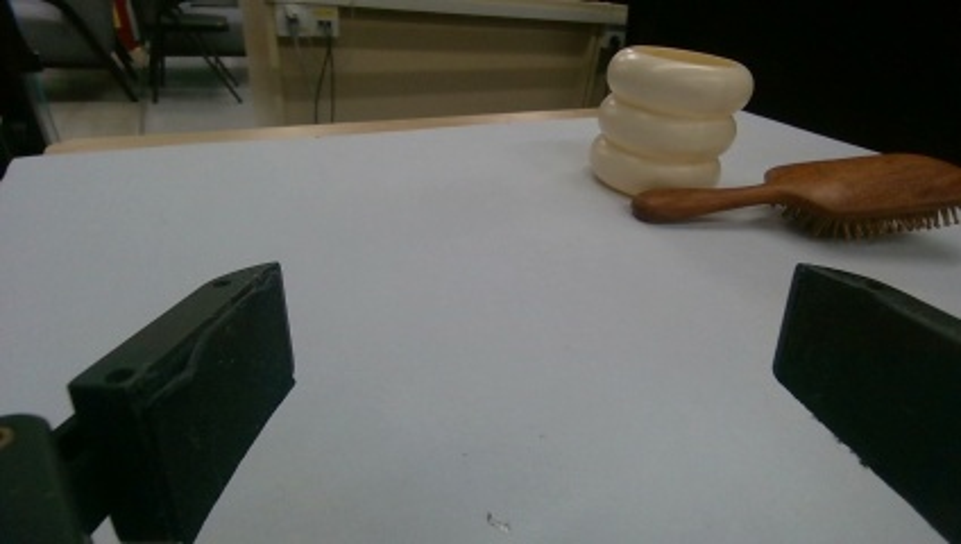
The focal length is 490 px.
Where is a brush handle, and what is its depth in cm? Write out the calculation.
Pixel: (662, 205)
Edges: (633, 205), (776, 202)
Size in the image = √((776 − 633)² + (205 − 202)²) = 143 px
True size ≈ 10.4 cm
Depth = focal length × true size / size in the image = 490 × 10.4 / 143 = 35.6 cm
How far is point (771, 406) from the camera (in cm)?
20.5
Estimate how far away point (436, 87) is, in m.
1.672
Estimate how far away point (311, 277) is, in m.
0.249
